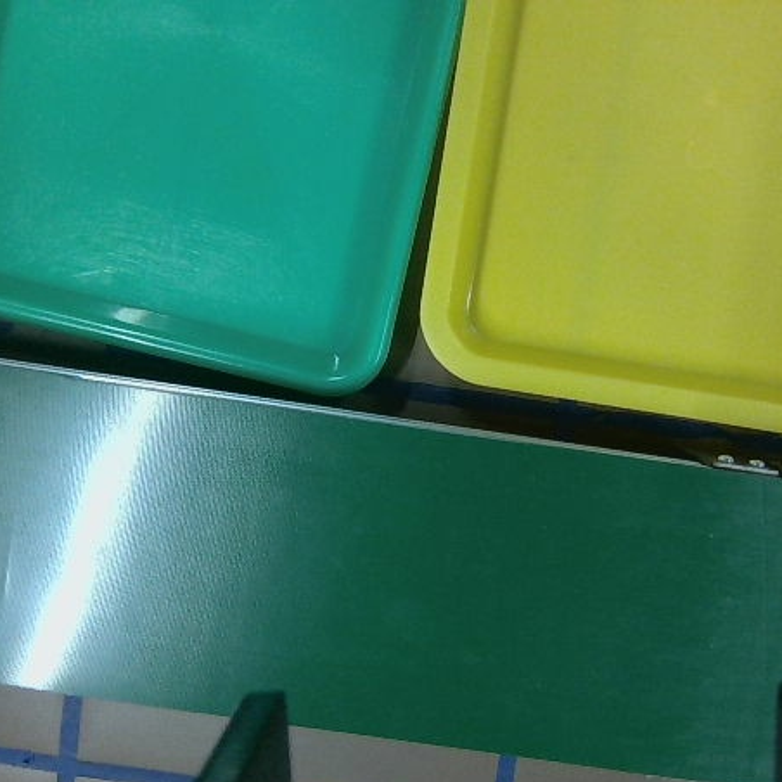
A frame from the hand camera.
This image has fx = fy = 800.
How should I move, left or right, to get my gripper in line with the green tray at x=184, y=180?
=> Left
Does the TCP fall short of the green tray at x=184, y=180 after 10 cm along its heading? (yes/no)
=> Yes
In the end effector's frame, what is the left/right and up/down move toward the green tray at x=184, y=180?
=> Left by 16.1 cm and up by 15.1 cm
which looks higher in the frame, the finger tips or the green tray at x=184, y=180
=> The green tray at x=184, y=180
